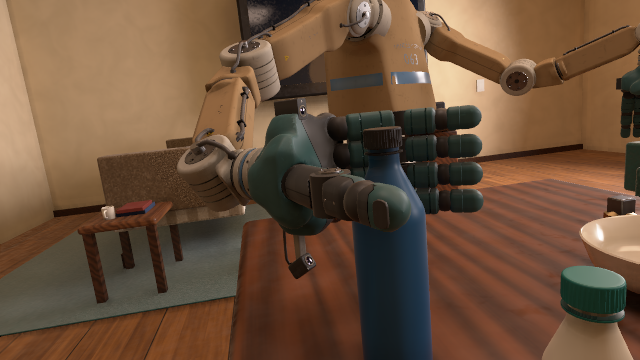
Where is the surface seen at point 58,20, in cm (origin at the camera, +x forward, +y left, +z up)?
(471.4, 327.4, 199.7)

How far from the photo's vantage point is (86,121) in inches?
194.93

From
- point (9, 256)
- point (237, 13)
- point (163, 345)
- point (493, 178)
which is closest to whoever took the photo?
point (163, 345)

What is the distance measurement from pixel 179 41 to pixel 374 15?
473.6 cm

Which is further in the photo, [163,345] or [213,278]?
[213,278]

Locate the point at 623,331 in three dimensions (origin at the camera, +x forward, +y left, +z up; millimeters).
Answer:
(369, -298, -149)

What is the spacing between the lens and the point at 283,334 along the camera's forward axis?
421mm

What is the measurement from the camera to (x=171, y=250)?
10.413 feet

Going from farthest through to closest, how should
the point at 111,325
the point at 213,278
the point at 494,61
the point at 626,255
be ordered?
the point at 213,278 > the point at 111,325 > the point at 494,61 > the point at 626,255

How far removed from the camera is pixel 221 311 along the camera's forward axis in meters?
2.104

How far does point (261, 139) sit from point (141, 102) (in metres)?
1.652

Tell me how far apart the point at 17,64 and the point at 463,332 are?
5.988 meters

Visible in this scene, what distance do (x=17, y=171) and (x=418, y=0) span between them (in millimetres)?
5408

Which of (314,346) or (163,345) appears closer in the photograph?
(314,346)

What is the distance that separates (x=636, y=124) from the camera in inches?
43.01

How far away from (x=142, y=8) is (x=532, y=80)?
16.721 ft

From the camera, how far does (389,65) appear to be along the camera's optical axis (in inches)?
39.32

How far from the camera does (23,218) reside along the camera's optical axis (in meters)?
4.394

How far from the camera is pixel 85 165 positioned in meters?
5.034

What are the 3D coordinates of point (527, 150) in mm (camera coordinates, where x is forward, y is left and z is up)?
(6116, -3371, 479)

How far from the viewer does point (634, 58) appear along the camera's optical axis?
5.238 meters

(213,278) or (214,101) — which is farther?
(213,278)

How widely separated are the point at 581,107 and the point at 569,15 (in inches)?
57.63
